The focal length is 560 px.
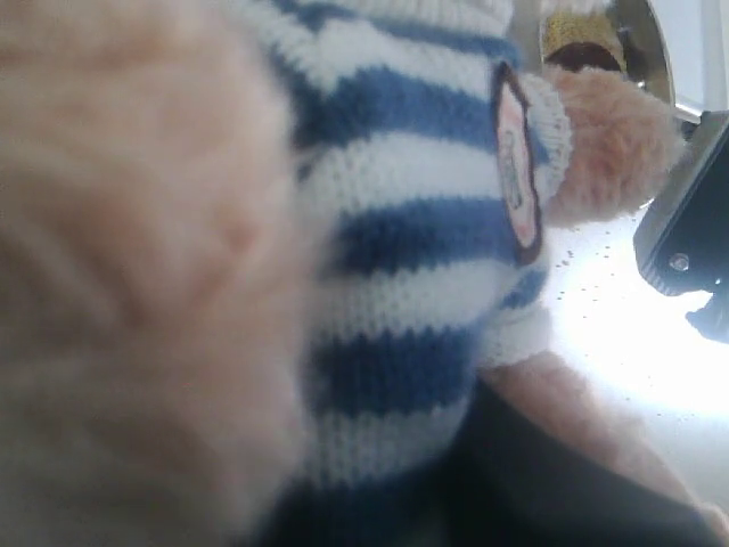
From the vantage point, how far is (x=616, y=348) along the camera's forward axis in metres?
0.407

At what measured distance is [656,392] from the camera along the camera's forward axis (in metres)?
0.437

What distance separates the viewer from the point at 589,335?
38.6 centimetres

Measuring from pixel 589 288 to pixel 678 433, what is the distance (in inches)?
6.50

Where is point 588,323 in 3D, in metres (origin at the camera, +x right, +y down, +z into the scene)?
(0.155, 0.051, 0.386)

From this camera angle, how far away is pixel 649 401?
42.9cm

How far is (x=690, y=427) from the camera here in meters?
0.465

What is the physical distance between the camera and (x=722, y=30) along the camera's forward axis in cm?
60.4

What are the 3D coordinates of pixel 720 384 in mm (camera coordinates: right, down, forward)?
(319, 122, 505)

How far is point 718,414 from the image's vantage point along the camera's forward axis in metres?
0.497

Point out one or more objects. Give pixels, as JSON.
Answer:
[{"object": "flat cloth badge", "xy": [516, 160]}]

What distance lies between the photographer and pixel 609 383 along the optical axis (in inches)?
15.67

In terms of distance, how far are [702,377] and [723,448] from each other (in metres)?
0.071
